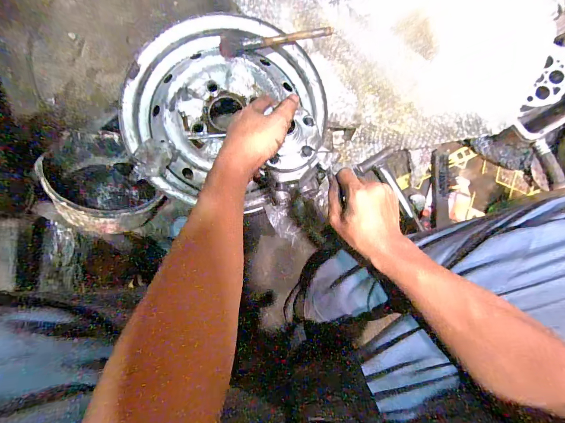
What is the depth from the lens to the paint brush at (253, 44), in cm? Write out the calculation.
Edges: (219, 43), (331, 34)
Real size parallel to the image plane ≈ 20.0 cm
Size in pixels = √((331 − 219)² + (43 − 34)²) = 112 px
Focal length ≈ 300 px
Distance = focal length × real size ÷ size in pixels = 300 × 20.0 ÷ 112 = 53.6 cm
